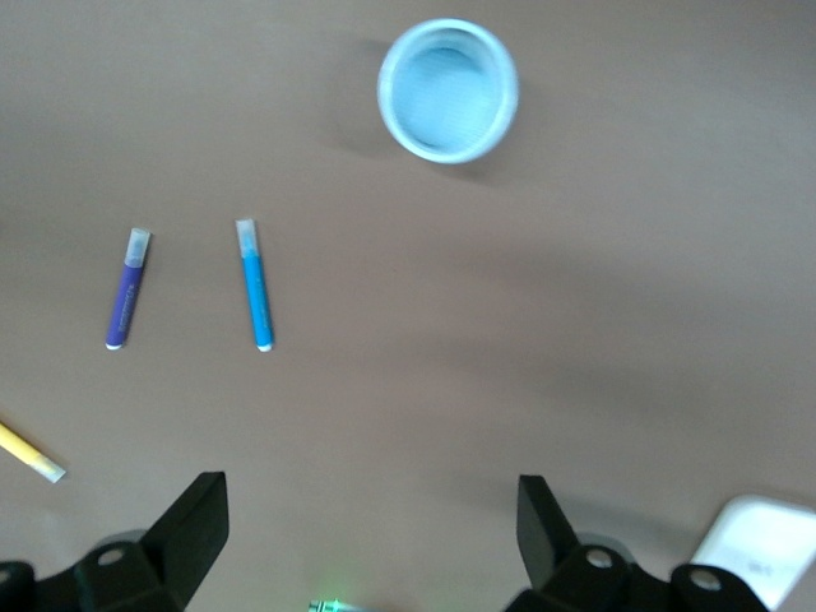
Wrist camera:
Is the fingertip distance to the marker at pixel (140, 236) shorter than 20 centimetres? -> No
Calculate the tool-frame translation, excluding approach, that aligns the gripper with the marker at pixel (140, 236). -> 24.0 centimetres to the left, 9.2 centimetres up
